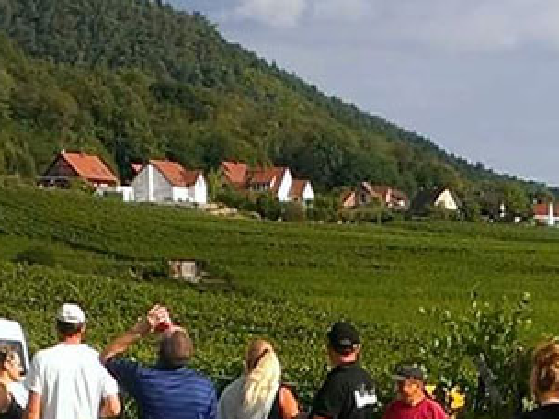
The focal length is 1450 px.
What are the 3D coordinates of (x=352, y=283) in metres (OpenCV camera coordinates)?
(3.50, 3.60, 70.10)

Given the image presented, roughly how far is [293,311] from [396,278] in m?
18.5

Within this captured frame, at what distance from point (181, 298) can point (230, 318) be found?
895 cm

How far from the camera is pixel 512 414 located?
9.81m

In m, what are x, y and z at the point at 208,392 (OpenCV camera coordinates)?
(-0.40, 1.03, 8.10)

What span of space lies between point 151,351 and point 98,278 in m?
38.9

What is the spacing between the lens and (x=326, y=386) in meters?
8.70

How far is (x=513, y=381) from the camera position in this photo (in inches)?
397

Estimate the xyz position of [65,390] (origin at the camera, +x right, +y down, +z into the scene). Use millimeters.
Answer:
(-1366, 1154, 9175)

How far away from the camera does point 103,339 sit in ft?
112

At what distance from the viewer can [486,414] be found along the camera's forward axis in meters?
10.2

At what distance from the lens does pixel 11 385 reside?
10157mm

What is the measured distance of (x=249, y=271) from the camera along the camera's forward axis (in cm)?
7417

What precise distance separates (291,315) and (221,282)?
19.4m

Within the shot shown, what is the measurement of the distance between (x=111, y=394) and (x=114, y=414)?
5.9 inches

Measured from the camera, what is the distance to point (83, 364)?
30.1ft

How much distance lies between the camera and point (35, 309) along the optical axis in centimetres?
4920

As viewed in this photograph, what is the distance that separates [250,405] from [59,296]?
4670cm
